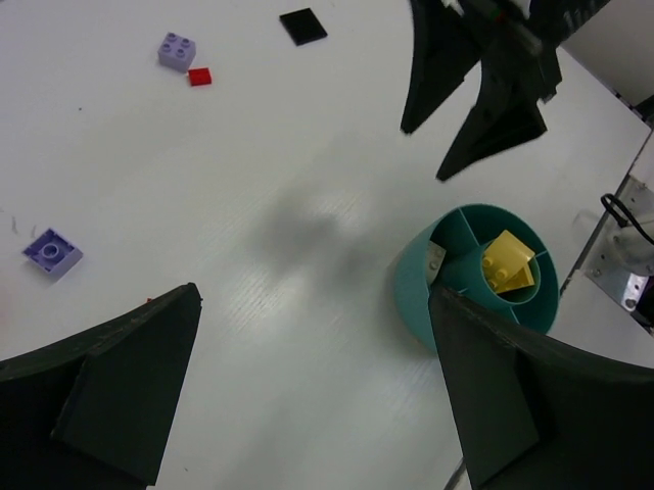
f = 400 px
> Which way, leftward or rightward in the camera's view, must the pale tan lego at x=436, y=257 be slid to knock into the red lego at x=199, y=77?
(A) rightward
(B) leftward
(B) leftward
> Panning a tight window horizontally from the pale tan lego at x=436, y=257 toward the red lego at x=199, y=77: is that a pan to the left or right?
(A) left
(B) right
(A) left
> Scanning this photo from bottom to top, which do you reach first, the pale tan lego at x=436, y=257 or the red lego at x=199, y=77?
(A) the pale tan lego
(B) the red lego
(A) the pale tan lego
